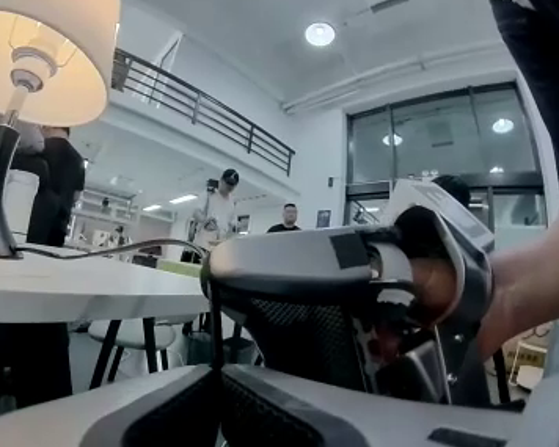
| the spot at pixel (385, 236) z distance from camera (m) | 0.13 |
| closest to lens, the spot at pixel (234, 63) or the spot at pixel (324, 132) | spot at pixel (234, 63) |
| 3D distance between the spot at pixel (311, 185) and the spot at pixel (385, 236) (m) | 4.95 |
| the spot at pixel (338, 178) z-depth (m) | 4.69 |
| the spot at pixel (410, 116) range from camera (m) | 4.32 |
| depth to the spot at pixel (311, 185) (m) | 4.98 |
